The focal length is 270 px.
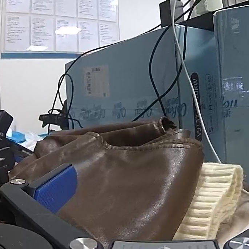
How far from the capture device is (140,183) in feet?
0.86

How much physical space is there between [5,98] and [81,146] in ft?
6.55

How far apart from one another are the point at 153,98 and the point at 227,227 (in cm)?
28.4

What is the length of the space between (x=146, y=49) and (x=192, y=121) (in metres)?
0.17

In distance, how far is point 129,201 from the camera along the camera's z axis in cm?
24.4

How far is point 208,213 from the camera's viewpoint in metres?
0.24

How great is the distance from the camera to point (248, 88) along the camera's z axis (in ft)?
1.08

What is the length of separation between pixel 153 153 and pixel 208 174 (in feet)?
0.22

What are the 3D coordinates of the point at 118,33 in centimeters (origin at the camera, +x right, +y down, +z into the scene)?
(-7.6, -93.0, 269.5)

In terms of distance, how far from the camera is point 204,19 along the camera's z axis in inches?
17.70

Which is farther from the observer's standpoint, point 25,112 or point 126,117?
point 25,112

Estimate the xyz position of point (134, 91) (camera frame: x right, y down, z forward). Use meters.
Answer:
(0.019, -0.065, 0.542)

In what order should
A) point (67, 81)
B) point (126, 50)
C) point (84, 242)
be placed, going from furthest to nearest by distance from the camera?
point (67, 81)
point (126, 50)
point (84, 242)

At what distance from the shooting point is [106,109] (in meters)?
0.64

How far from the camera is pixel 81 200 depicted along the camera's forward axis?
260mm

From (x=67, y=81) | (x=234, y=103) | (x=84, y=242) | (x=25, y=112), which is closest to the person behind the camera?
(x=84, y=242)

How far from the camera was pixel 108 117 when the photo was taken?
638mm

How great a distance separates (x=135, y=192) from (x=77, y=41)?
2385mm

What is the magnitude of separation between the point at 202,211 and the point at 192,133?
7.94 inches

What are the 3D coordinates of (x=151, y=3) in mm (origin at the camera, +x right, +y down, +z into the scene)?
(281, -1402, 2915)

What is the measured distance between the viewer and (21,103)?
2.17m

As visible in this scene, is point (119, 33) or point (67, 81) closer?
point (67, 81)

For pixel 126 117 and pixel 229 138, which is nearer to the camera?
pixel 229 138
